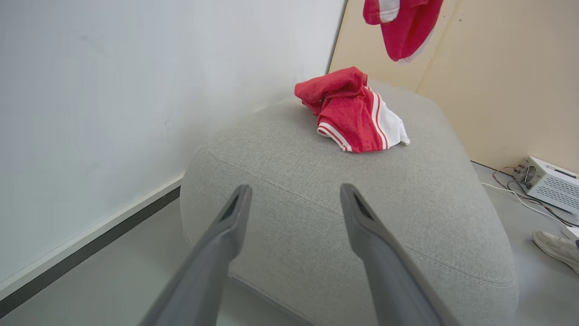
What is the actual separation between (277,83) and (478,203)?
34.96 inches

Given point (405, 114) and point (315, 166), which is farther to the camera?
point (405, 114)

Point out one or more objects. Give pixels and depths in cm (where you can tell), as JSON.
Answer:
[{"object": "grey box", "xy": [549, 180]}, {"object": "beige panel", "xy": [507, 82], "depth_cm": 116.0}, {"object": "white wall", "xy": [113, 91], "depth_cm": 41.9}, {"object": "pale shoe", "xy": [556, 245]}]

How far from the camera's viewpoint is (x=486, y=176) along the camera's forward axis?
1.27 meters

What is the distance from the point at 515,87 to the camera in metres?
1.15

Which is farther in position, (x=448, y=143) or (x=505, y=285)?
(x=448, y=143)

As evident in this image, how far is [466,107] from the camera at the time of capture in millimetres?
1298

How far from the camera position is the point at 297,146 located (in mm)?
379

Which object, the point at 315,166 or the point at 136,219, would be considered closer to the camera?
the point at 315,166

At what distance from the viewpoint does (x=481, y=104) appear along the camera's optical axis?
1260mm

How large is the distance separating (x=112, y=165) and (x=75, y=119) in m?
0.13

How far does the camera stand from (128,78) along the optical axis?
0.43 m

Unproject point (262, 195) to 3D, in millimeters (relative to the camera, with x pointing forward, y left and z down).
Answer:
(331, 40, 33)

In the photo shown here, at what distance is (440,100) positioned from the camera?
1.33 metres

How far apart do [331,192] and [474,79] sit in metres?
1.46

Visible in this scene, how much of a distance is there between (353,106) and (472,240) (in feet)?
0.87

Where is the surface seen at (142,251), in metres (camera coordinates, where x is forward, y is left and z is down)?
(0.544, 0.369, 0.194)

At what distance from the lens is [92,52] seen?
36.1cm
